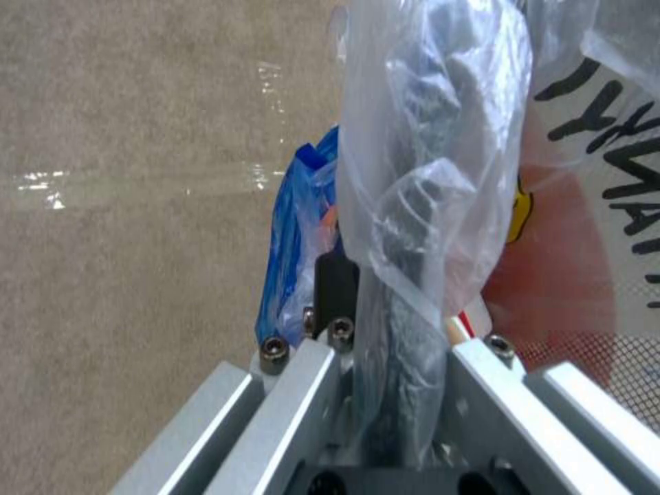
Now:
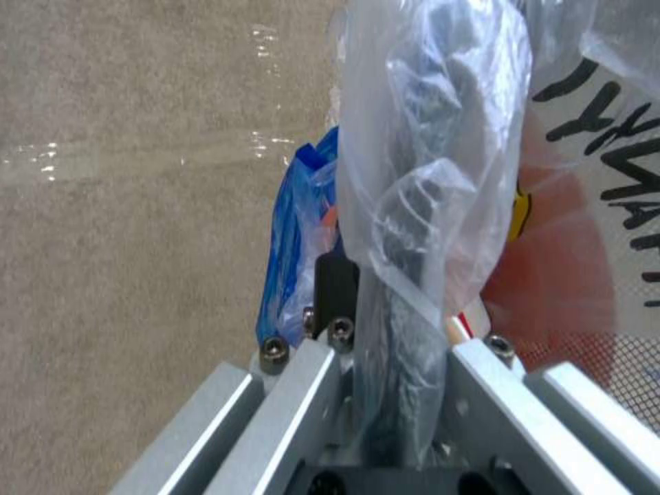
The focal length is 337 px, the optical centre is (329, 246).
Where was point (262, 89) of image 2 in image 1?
[266, 124]
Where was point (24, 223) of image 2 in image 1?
[35, 248]
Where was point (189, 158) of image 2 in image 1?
[194, 188]
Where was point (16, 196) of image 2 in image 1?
[29, 222]
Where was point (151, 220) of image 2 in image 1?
[157, 248]
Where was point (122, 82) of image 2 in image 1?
[132, 114]
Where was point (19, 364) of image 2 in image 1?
[24, 386]
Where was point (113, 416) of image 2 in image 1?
[114, 440]
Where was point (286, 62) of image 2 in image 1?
[289, 99]
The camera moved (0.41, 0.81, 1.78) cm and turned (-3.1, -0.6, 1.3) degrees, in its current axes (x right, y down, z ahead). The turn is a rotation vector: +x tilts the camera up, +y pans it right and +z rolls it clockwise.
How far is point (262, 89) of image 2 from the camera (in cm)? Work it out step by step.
Match in image 1: (266, 124)
Lens distortion: small, but non-square pixels can throw off triangulation
Depth by eye ≈ 55.9 cm
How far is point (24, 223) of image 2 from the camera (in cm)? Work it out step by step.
Match in image 1: (35, 248)
Lens distortion: small
Corrected for the turn = (35, 248) rotated by (3.1, 0.6, -1.3) degrees = (41, 236)
Disparity in x = 41 − 24 = 17 px
Pixels from centre = 41 − 329 = -288 px
Depth = (focal length × move right − pixels from centre × move ahead) ÷ disparity = (337 × 0.41 − (-288) × 1.78) ÷ 17 = (138.17 − (-512.64)) ÷ 17 = 650.81 ÷ 17 = 38.3 cm
